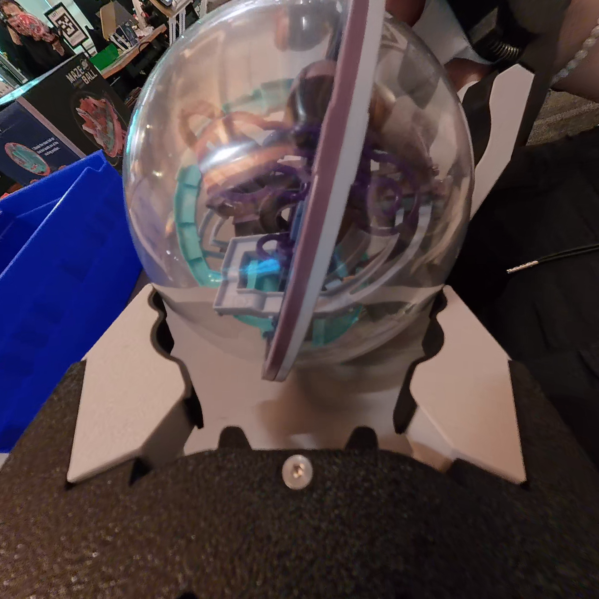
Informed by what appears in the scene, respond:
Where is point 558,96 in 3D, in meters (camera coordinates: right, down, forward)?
(1.244, -0.975, 1.205)

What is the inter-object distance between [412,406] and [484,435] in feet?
0.053

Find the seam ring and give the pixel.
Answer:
[327, 181]

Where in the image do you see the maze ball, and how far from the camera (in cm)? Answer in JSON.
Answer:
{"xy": [291, 181], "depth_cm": 7.5}

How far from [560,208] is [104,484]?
1.150 feet

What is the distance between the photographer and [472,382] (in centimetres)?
7.3

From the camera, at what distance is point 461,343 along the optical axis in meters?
0.086

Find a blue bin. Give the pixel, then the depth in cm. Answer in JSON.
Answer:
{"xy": [61, 279], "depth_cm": 22.9}

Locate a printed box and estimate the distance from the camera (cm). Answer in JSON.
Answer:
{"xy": [55, 129], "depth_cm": 36.7}

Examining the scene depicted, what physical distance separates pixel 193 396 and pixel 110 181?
0.330 m

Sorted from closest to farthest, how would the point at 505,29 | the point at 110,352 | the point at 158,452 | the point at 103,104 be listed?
the point at 158,452
the point at 110,352
the point at 505,29
the point at 103,104

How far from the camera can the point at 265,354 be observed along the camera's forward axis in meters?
0.097

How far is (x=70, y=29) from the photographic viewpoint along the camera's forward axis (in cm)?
290.9

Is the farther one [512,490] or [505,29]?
[505,29]

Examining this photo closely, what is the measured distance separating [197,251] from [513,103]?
0.169 m

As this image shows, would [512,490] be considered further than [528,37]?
No

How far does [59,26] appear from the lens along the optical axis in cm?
285.9

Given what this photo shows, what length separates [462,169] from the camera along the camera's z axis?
0.294ft

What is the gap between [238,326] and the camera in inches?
3.56

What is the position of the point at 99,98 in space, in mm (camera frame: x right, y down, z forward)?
(-343, -344, 430)

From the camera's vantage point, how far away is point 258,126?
0.074 meters
